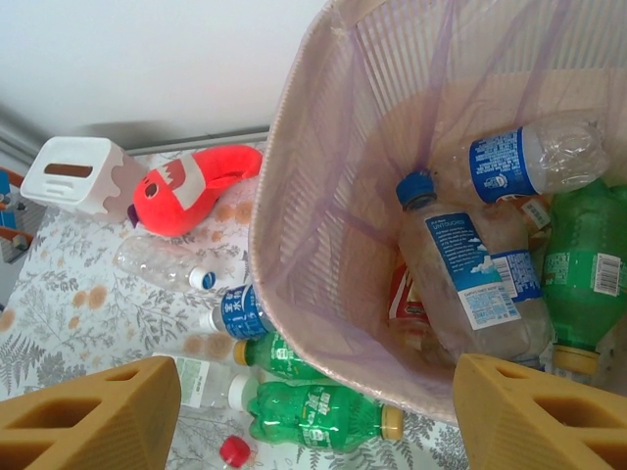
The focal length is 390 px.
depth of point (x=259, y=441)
About 45 cm

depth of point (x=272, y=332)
About 44 cm

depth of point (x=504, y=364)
About 8 cm

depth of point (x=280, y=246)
About 20 cm

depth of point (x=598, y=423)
About 7 cm

